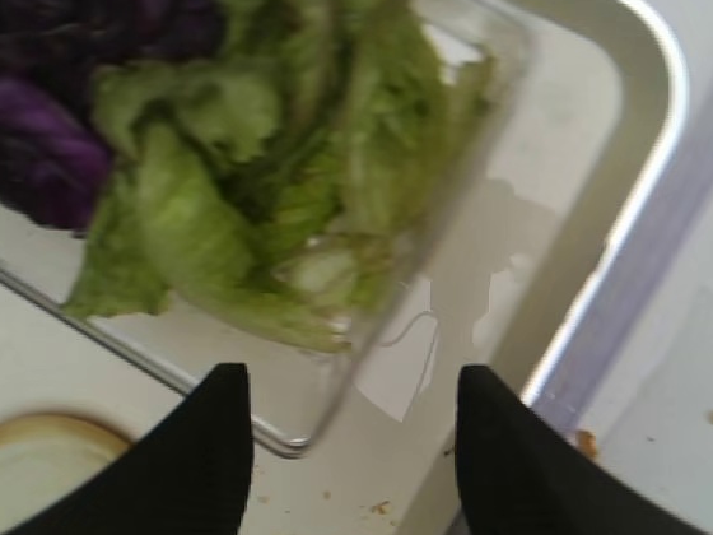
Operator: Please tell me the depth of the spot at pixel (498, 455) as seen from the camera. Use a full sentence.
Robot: From the viewpoint of this photo, the spot at pixel (498, 455) is 8.6 centimetres away.
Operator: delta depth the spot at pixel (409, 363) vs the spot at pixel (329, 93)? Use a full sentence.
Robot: Depth-wise, the spot at pixel (409, 363) exceeds the spot at pixel (329, 93) by 4.1 centimetres.
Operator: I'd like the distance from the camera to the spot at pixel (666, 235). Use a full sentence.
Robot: The picture puts the spot at pixel (666, 235) at a depth of 19.7 centimetres.
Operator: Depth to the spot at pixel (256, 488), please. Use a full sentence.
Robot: Looking through the camera, the spot at pixel (256, 488) is about 24.3 centimetres away.
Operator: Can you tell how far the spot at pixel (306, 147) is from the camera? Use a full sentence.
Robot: The spot at pixel (306, 147) is at a depth of 18.9 centimetres.
